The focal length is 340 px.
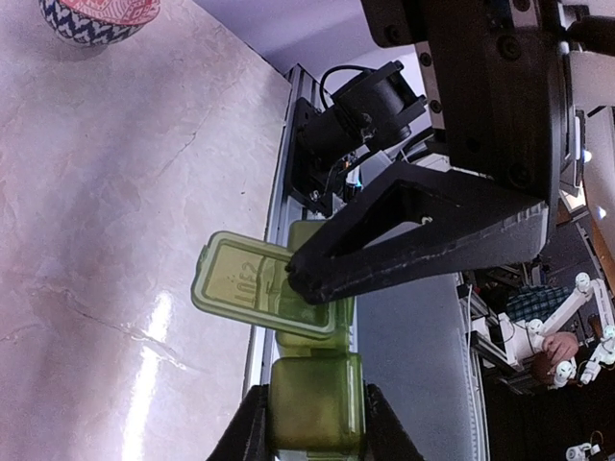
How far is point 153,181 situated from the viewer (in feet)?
0.77

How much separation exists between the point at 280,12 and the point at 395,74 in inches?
10.96

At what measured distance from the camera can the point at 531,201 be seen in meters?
0.09

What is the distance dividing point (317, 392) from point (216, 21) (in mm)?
492

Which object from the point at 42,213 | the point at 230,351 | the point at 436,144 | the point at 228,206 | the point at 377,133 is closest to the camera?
the point at 436,144

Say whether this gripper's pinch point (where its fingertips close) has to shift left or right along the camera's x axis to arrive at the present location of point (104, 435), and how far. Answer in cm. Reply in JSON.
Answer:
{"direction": "left", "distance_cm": 11.1}

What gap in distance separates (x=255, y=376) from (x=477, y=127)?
0.699 feet

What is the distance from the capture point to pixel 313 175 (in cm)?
38.8

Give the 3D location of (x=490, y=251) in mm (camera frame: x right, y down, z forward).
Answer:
(51, 6, 87)

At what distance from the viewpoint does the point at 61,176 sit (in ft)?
0.58

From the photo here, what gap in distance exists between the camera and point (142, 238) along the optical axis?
210 millimetres

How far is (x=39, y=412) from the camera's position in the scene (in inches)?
4.53

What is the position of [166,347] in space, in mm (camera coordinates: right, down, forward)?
(-88, 72, 191)

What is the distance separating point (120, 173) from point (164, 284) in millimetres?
86

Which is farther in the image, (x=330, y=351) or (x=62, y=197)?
(x=62, y=197)

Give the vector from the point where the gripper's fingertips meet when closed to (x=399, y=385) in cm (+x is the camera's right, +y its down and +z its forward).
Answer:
(10.6, 13.2, 27.1)

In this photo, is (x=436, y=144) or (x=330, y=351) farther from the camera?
(x=436, y=144)

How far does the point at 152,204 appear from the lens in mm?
227

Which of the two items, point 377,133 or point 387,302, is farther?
point 387,302

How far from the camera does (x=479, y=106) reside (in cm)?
9.8

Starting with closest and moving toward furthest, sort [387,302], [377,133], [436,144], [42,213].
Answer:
1. [436,144]
2. [42,213]
3. [377,133]
4. [387,302]

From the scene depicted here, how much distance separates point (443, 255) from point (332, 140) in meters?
0.32

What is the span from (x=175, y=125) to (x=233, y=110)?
0.09 meters

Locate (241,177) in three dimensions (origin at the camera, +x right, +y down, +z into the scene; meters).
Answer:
(-0.063, -0.051, 0.315)

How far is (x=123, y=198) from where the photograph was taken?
210 millimetres

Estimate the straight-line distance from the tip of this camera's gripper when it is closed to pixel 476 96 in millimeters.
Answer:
110

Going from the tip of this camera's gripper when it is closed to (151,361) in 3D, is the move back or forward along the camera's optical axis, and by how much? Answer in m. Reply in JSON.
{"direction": "forward", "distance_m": 0.084}
